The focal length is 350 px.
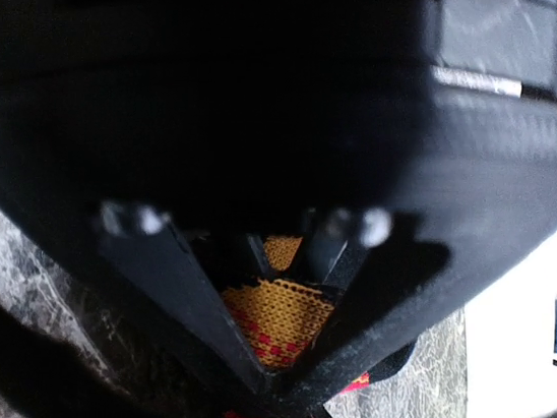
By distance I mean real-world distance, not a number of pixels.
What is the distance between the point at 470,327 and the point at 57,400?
0.839 feet

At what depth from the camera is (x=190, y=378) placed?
0.091m

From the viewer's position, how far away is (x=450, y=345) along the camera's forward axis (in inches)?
7.79

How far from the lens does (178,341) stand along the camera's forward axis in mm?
47

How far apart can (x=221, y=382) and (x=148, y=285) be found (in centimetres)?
3.3

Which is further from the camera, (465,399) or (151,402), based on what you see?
(465,399)

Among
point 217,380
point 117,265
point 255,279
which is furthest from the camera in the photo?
point 255,279

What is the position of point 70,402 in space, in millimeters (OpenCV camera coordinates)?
(-53, 50, 69)

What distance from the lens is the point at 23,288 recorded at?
66 mm

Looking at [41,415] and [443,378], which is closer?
[41,415]

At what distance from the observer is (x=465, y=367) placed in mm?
215

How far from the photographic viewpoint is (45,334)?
6.8 centimetres

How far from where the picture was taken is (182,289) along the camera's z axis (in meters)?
0.044

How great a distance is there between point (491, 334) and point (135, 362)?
24.5 cm

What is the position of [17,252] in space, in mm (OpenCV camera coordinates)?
(-62, 10, 66)

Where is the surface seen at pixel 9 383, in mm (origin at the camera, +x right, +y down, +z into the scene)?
(-65, 43, 59)

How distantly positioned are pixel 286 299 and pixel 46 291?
58 mm

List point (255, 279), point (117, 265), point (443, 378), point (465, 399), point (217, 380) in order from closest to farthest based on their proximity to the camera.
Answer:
1. point (117, 265)
2. point (217, 380)
3. point (255, 279)
4. point (443, 378)
5. point (465, 399)

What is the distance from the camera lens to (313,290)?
7.9cm

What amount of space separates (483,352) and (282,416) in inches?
9.01

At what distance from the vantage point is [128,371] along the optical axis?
0.080m

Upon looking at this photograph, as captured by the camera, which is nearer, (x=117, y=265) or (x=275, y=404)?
(x=117, y=265)
